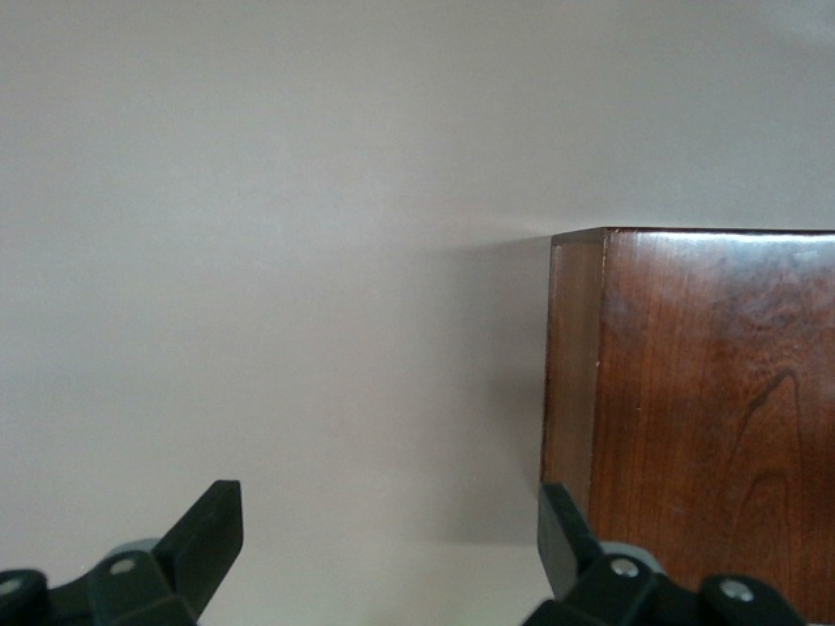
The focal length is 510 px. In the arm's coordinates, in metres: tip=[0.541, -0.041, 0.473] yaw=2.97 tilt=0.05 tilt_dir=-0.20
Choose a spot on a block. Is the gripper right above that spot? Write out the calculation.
Block: at (688, 431)
Going straight down, the gripper lands at: (433, 335)
Error right in the image ≈ 0.221 m
Error up in the image ≈ -0.060 m
Image right, in the arm's axes = (cos(yaw), sin(yaw)) = (cos(2.97), sin(2.97)) = (-0.985, 0.171)
Image up, in the arm's axes = (-sin(yaw), cos(yaw)) = (-0.171, -0.985)
Move = error right * image right + error up * image up = 0.221 * (-0.985, 0.171) + (-0.060) * (-0.171, -0.985) = (-0.207, 0.097) m
Target = tip + move = (0.541, -0.041) + (-0.207, 0.097) = (0.334, 0.056) m
Length of the move = sqrt((-0.207)^2 + 0.097^2) = 0.229 m
Lined up (within 0.02 m)? 0.229 >= 0.02, so no
